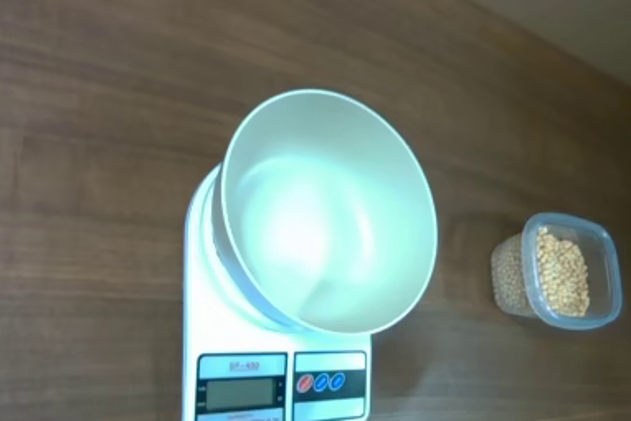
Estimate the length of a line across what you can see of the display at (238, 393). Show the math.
Real size ≈ 4.8 cm
Endpoints: (206, 395), (274, 392)
Size in the image = sqrt((274 - 206)^2 + (395 - 392)^2) = 68 px
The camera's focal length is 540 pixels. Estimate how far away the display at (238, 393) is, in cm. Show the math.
Depth = focal length * real size / size in the image = 540 * 4.8 / 68 = 38.1 cm
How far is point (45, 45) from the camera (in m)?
0.35
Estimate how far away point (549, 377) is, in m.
0.62
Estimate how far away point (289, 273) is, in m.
0.40
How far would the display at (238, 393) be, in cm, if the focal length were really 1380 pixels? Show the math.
Depth = focal length * real size / size in the image = 1380 * 4.8 / 68 = 97.4 cm
